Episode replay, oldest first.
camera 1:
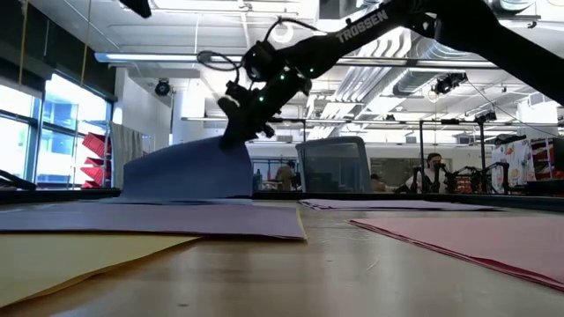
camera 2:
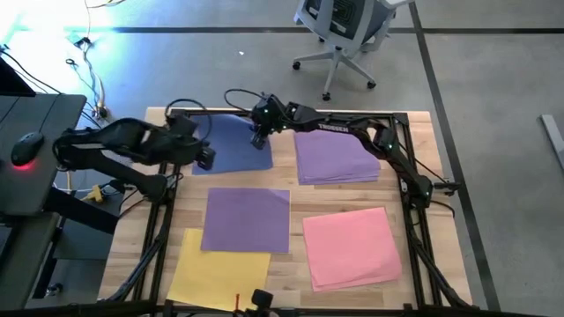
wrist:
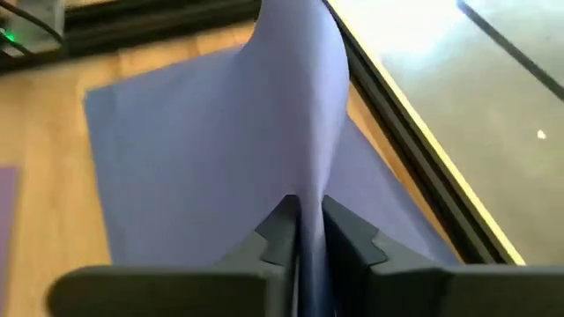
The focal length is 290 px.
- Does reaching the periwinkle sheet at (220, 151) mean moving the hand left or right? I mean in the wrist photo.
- From what I can see, left.
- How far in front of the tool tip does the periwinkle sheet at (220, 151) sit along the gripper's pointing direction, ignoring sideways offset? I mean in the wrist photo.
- Close to 14.0 centimeters.
